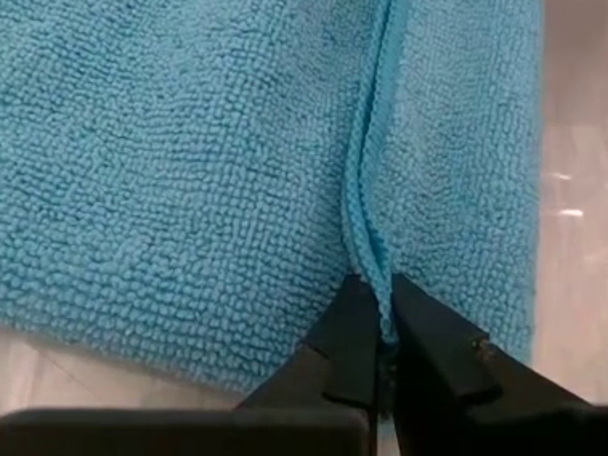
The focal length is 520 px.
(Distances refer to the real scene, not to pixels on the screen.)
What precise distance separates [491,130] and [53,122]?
0.338 ft

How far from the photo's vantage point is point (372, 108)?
129mm

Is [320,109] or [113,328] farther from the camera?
[320,109]

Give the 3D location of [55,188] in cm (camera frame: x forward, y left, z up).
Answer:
(10.9, 5.1, 0.8)

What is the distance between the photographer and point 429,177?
4.84 inches

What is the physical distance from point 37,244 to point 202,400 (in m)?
0.04

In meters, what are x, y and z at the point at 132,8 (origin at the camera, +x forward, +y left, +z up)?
(0.134, 0.044, 0.056)

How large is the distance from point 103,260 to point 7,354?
0.02 metres

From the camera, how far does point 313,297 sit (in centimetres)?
10.9

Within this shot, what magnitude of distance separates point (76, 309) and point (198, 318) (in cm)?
2.3

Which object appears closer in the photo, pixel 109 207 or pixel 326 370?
pixel 326 370

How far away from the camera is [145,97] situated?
0.403 ft

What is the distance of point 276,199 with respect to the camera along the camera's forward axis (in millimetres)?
114

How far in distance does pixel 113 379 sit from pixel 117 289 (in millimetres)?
17

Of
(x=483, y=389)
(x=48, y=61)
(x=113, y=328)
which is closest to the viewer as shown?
(x=483, y=389)

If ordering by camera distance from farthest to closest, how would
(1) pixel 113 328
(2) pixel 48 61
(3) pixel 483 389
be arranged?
(2) pixel 48 61 > (1) pixel 113 328 > (3) pixel 483 389

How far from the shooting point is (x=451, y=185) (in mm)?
122

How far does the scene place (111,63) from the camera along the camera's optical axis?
0.412ft

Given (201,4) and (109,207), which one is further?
(201,4)

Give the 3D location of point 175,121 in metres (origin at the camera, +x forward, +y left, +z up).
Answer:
(0.120, 0.029, 0.025)

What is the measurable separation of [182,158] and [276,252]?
30 millimetres

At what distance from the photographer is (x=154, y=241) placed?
10.7 cm

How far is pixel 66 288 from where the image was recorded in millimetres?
100
